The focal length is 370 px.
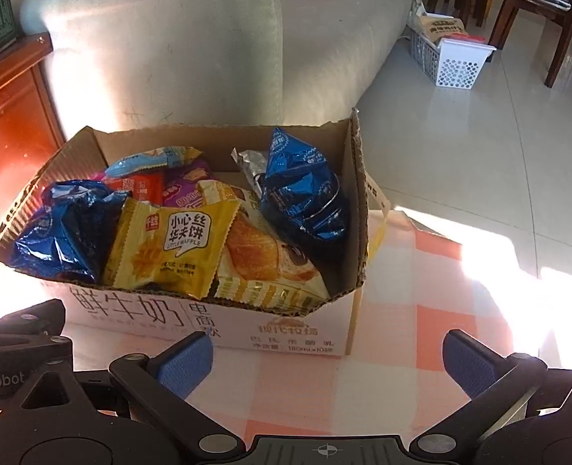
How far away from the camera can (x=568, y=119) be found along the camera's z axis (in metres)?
1.181

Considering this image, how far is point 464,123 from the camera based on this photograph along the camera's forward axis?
42.58 inches

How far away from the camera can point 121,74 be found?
1.143 ft

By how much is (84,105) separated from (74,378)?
42.6 centimetres

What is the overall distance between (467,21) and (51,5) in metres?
2.519

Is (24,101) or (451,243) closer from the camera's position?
(451,243)

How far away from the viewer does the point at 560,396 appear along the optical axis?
0.225 ft

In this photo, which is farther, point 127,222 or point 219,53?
point 219,53

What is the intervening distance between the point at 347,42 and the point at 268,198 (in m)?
0.531

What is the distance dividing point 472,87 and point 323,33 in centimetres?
96.7

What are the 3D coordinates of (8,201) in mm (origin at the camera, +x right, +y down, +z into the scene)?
(-353, -42, 375)

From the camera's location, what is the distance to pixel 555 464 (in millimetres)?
39

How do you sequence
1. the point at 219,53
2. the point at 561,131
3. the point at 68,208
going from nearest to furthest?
the point at 68,208, the point at 219,53, the point at 561,131

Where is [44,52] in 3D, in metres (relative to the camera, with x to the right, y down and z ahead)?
(-0.302, -0.219, 0.347)

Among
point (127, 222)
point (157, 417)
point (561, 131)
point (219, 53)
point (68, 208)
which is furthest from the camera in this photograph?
point (561, 131)

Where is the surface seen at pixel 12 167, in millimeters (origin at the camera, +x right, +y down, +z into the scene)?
(-345, -83, 369)

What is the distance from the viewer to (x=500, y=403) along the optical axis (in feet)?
0.207

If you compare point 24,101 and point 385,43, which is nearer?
point 24,101

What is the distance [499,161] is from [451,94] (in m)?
0.413

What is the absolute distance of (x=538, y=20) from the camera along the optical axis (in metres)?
2.454

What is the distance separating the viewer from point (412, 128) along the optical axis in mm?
1058

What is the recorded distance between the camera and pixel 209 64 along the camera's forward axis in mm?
313

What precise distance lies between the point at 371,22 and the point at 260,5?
0.638 metres
